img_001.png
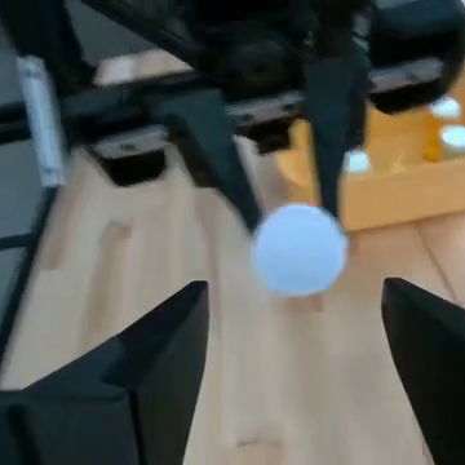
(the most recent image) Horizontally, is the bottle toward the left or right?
right

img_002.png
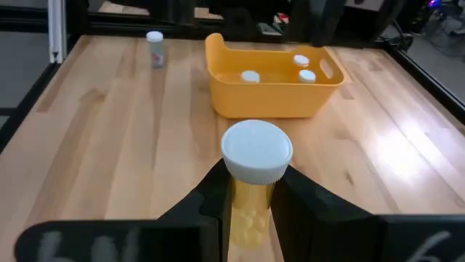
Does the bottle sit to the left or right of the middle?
left

